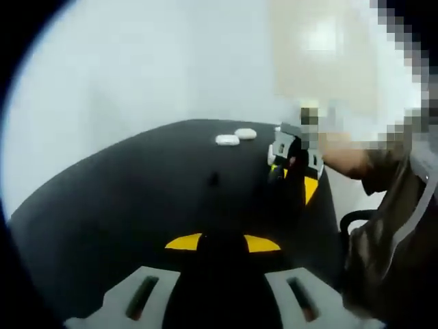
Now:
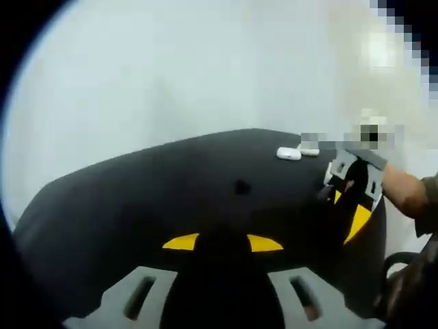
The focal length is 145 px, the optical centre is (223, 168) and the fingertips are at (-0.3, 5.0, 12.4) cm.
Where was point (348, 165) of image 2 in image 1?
[287, 145]
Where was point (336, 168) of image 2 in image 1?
[277, 149]
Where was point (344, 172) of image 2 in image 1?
[286, 151]
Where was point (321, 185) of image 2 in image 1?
[268, 165]
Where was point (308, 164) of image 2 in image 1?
[250, 147]
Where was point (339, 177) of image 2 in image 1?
[282, 157]
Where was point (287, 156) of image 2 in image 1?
[227, 142]
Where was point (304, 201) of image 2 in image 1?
[257, 183]
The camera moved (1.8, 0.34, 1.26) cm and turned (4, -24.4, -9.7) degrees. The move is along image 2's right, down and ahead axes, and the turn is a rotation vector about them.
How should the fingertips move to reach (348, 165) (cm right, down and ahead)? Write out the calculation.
In image 1: (287, 145)
Lens distortion: too large to triangulate
Depth by eye ≈ 14.0 cm
Right of the camera ≈ 16.5 cm
Down from the camera ≈ -0.4 cm
Offset = (right, down, depth) − fingertips = (16.5, -0.4, 14.0) − (-0.3, 5.0, 12.4) = (16.8, -5.4, 1.6) cm
If I closed now, would that point be between the fingertips? no
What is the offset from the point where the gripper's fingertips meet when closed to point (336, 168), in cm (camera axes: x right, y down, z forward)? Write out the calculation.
In image 1: (277, 149)
Lens distortion: too large to triangulate
Depth by eye ≈ 14.5 cm
Right of the camera ≈ 14.4 cm
Down from the camera ≈ 0.0 cm
Offset = (right, down, depth) − fingertips = (14.4, 0.0, 14.5) − (-0.3, 5.0, 12.4) = (14.7, -5.0, 2.1) cm
If I closed now, would that point be between the fingertips? no
